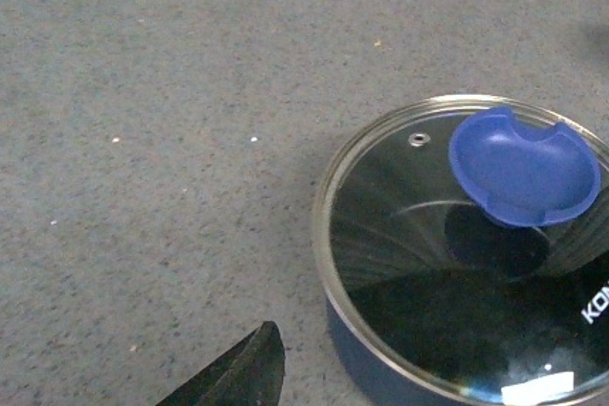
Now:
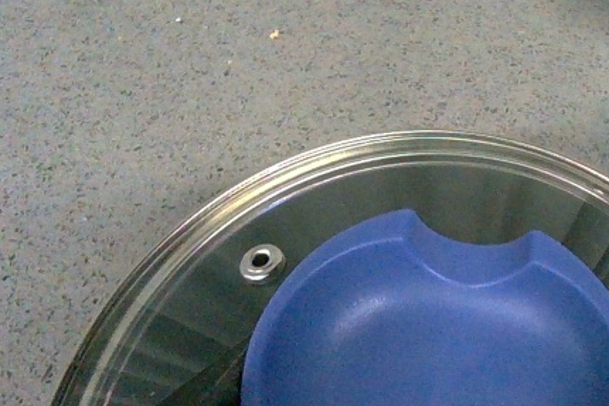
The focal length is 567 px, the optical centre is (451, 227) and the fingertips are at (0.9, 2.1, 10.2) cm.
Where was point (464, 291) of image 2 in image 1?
[530, 141]
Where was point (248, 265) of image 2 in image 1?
[412, 139]
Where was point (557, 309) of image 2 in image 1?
[568, 152]
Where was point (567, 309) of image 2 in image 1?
[572, 152]
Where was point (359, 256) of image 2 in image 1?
[489, 120]
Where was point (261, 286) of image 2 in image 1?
[419, 148]
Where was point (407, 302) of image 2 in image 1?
[505, 144]
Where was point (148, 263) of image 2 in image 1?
[352, 139]
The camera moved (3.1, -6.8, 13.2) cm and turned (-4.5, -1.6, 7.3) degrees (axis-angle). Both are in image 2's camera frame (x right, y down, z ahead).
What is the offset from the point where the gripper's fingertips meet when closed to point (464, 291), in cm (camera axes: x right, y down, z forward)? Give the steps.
Match in image 1: (530, 141)
Lens distortion: small
With the camera's turn undone = (530, 141) rotated by (4.5, 1.6, -7.3) degrees = (533, 84)
Parallax in y = 84 − 291 = -207 px
Pixels from centre = 84 − 227 = -143 px
Depth = (focal length × move down − pixels from centre × move ahead) ÷ parallax = (567 × (-6.8) − (-143) × 13.2) ÷ (-207) = (-3855.6 − (-1887.6)) ÷ (-207) = -1968 ÷ (-207) = 9.5 cm
Right of the camera = (x − centre x) × depth ÷ focal length = (464 − 451) × 9.5 ÷ 567 = 0.2 cm
Down from the camera = (y − centre y) × depth ÷ focal length = (291 − 227) × 9.5 ÷ 567 = 1.1 cm
From the fingertips = (right, down, depth) − fingertips = (0.2, 1.1, 9.5) − (0.9, 2.1, 10.2) = (-0.7, -1.0, -0.7) cm
Is that point where the fingertips would close? maybe
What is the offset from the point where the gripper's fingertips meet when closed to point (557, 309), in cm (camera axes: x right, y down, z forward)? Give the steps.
Match in image 1: (568, 152)
Lens distortion: small
With the camera's turn undone = (568, 152) rotated by (4.5, 1.6, -7.3) degrees = (573, 90)
Parallax in y = 90 − 309 = -219 px
Pixels from centre = 90 − 227 = -137 px
Depth = (focal length × move down − pixels from centre × move ahead) ÷ parallax = (567 × (-6.8) − (-137) × 13.2) ÷ (-219) = (-3855.6 − (-1808.4)) ÷ (-219) = -2047.2 ÷ (-219) = 9.3 cm
Right of the camera = (x − centre x) × depth ÷ focal length = (557 − 451) × 9.3 ÷ 567 = 1.7 cm
Down from the camera = (y − centre y) × depth ÷ focal length = (309 − 227) × 9.3 ÷ 567 = 1.3 cm
From the fingertips = (right, down, depth) − fingertips = (1.7, 1.3, 9.3) − (0.9, 2.1, 10.2) = (0.8, -0.8, -0.9) cm
Is that point where the fingertips would close? maybe
